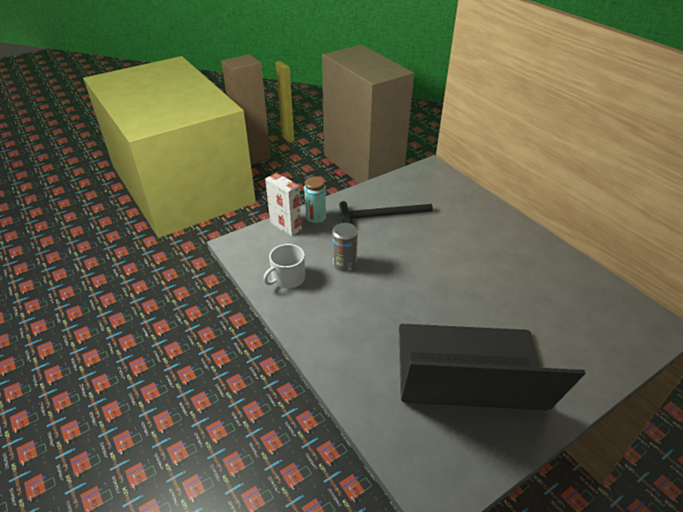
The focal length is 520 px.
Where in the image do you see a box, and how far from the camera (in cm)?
[283,204], 145.9 cm

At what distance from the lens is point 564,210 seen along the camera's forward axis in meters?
1.492

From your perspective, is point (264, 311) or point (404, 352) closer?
point (404, 352)

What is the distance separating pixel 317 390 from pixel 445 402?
0.899ft

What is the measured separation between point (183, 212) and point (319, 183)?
1499 millimetres

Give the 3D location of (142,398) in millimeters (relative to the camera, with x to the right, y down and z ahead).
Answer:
(-784, 563, 2046)

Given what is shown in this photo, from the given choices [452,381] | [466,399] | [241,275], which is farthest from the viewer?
[241,275]

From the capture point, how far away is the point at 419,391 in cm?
104.9

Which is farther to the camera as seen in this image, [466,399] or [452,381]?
[466,399]

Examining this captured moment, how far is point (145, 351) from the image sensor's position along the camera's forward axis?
7.281 ft

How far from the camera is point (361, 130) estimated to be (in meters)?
2.910

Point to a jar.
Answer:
[315, 200]

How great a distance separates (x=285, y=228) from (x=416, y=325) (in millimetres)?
500

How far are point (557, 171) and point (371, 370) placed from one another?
790mm

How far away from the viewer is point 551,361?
3.908 feet

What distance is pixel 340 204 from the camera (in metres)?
1.600

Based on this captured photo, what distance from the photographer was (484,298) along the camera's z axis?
133.7 cm

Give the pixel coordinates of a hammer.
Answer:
[381,212]

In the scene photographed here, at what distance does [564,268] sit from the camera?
55.98 inches

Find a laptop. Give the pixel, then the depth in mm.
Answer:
(477,378), 978 mm

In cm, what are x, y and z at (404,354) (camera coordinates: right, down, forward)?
(14.3, 22.5, 118.9)
